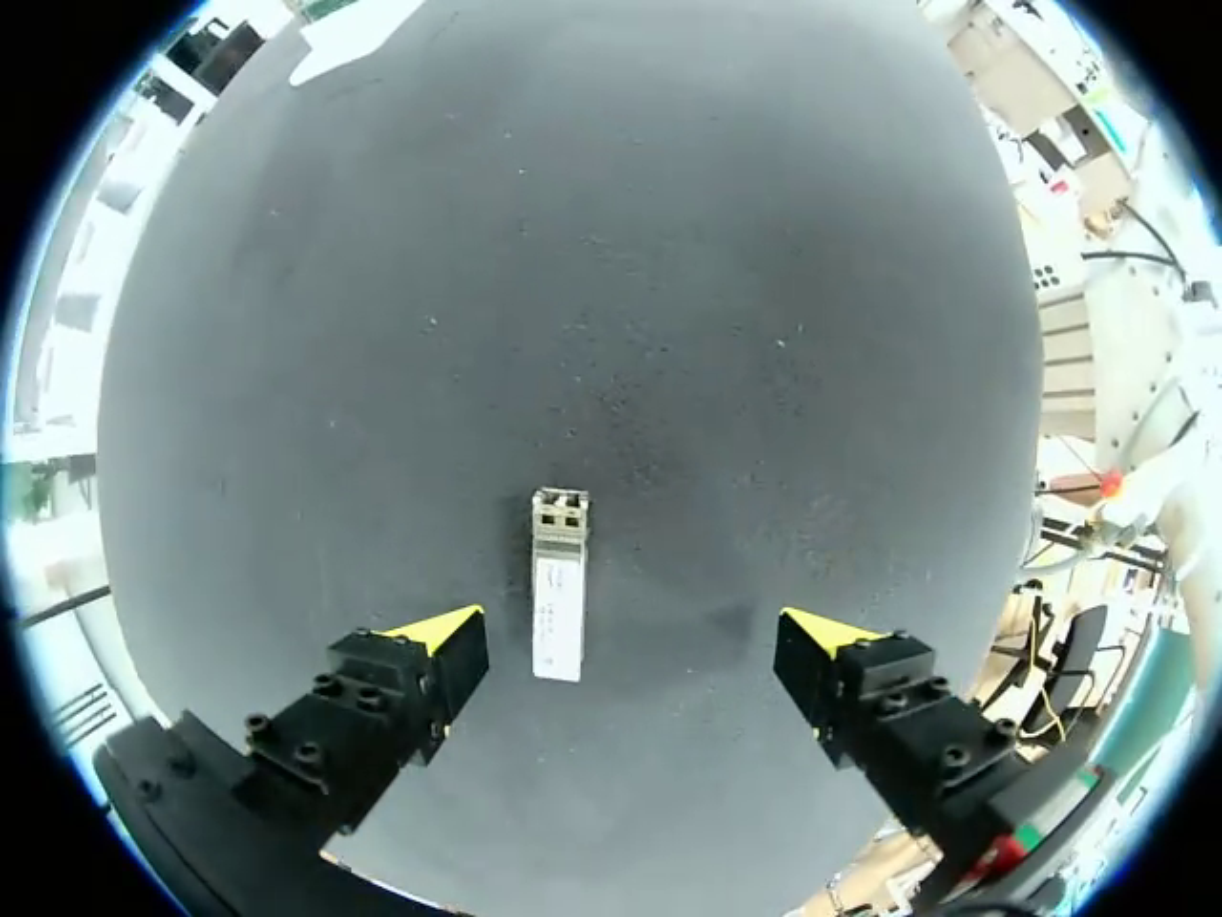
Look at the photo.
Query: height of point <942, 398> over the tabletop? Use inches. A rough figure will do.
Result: around 0 inches
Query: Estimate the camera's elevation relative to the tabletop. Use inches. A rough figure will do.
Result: around 4 inches
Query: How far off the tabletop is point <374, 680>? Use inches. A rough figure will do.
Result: around 2 inches
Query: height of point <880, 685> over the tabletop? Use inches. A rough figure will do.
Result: around 2 inches
